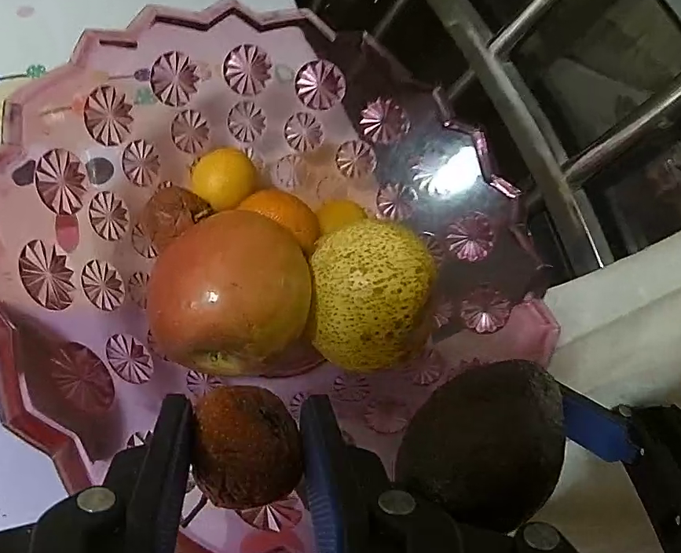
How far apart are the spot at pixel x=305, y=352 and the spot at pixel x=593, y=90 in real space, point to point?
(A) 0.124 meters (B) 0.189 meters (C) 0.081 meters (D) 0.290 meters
D
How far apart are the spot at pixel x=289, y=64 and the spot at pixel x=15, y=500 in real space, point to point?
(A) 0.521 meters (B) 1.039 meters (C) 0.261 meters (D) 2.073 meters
C
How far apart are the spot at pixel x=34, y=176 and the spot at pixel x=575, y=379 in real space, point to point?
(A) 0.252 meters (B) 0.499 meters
A
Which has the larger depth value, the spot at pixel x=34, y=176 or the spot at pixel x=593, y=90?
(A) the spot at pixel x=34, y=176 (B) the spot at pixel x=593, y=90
B
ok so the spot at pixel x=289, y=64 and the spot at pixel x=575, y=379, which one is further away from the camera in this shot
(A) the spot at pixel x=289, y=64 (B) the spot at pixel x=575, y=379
A
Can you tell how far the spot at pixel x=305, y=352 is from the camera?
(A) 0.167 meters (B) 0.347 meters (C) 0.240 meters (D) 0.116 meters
C
